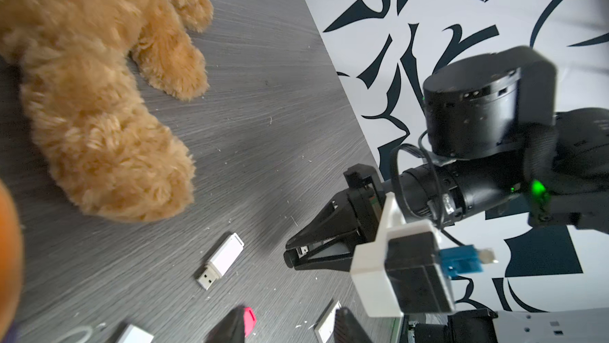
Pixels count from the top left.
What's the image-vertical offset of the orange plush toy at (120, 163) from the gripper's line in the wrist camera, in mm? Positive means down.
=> -48
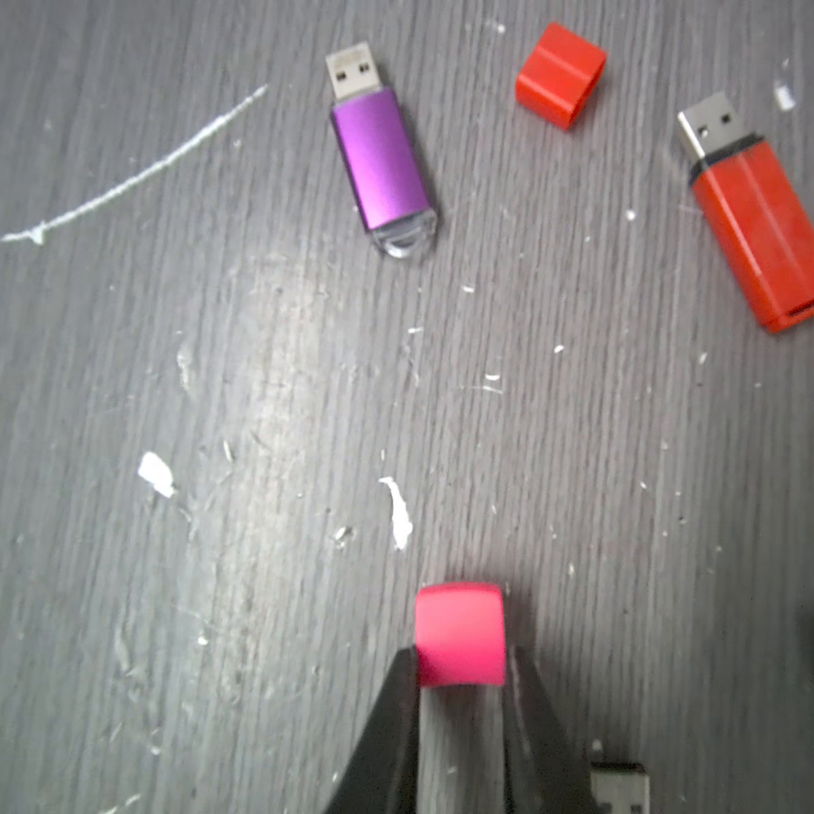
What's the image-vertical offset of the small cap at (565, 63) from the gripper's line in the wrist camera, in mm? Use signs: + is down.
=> -108
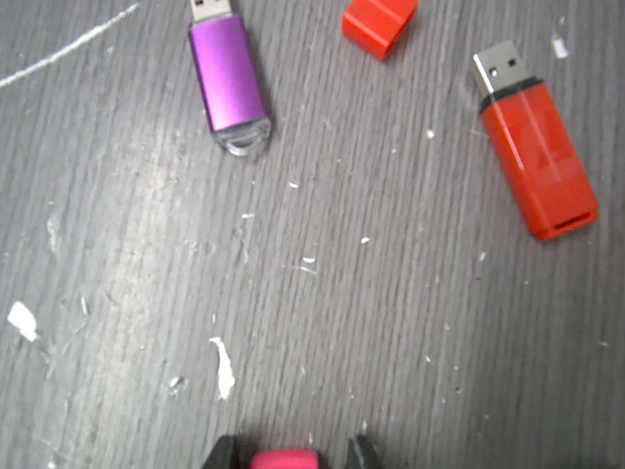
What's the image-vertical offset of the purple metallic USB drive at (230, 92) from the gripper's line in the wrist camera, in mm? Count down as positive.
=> -80
